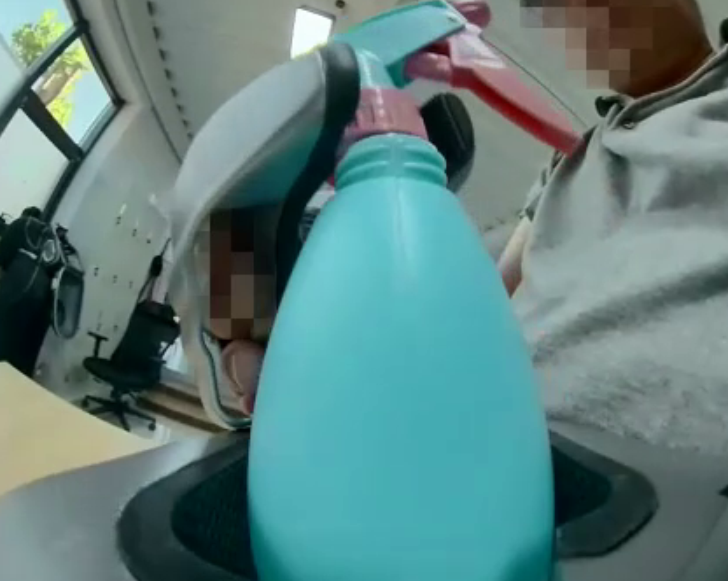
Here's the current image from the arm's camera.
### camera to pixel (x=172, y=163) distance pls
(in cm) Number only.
288

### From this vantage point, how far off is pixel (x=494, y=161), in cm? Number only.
205

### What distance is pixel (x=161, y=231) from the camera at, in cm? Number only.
259

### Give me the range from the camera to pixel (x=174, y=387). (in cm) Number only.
255

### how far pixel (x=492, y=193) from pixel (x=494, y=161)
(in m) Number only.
0.44

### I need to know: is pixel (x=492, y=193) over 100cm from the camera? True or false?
True

